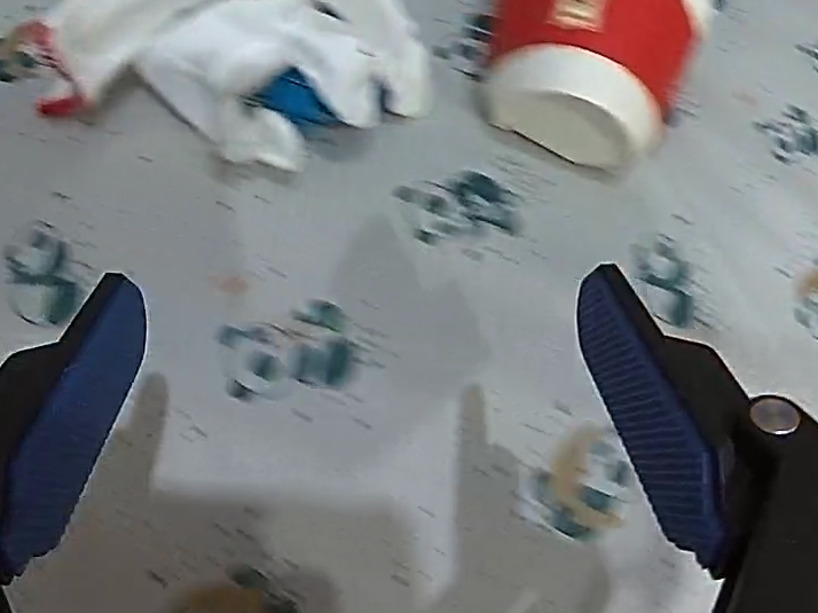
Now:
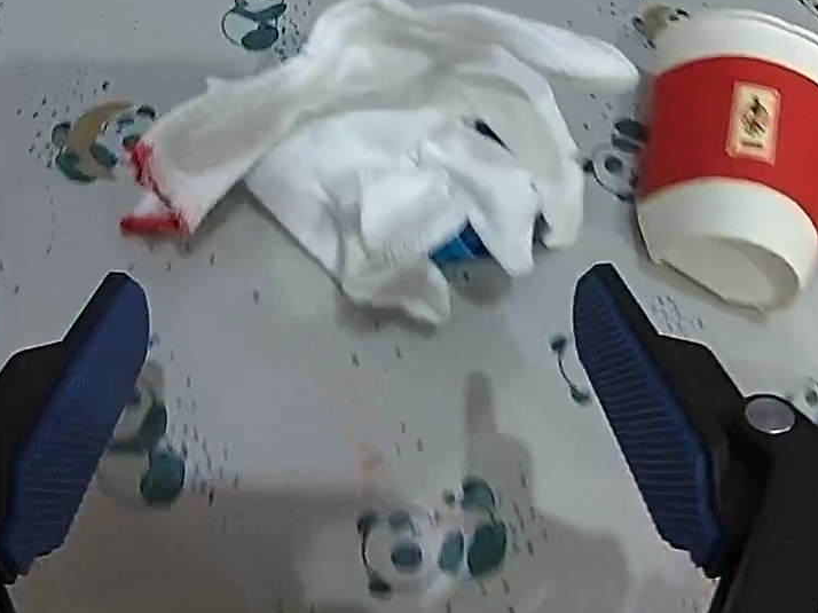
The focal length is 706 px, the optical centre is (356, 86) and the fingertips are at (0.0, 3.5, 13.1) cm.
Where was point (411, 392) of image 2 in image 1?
[272, 230]
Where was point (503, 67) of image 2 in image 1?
out of view
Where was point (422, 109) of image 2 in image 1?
out of view
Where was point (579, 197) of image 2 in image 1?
[421, 70]
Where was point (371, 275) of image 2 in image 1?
[239, 136]
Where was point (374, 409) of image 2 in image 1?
[239, 245]
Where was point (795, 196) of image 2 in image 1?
[627, 63]
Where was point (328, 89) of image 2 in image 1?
out of view
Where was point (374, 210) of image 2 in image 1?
[232, 76]
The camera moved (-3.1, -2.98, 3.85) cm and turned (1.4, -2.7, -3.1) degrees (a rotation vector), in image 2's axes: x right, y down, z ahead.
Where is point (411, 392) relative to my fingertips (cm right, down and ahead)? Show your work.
In image 1: (272, 230)
Lens distortion: too large to triangulate
Depth ≈ 16.3 cm
Right of the camera ≈ 1.4 cm
Down from the camera ≈ 7.6 cm
From the fingertips = (right, down, depth) − fingertips = (1.4, 7.6, 16.3) − (0.0, 3.5, 13.1) = (1.4, 4.1, 3.2) cm
Between the fingers? no
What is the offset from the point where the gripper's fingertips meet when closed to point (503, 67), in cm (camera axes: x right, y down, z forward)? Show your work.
In image 1: out of view, so can't triangulate
Depth ≈ 18.1 cm
Right of the camera = (x − centre x) × depth ÷ focal length = (503 − 356) × 18.1 ÷ 706 = 3.8 cm
Down from the camera = (y − centre y) × depth ÷ focal length = (67 − 86) × 18.1 ÷ 706 = -0.5 cm
From the fingertips = (right, down, depth) − fingertips = (3.8, -0.5, 18.1) − (0.0, 3.5, 13.1) = (3.8, -4.0, 5.0) cm
Between the fingers? no
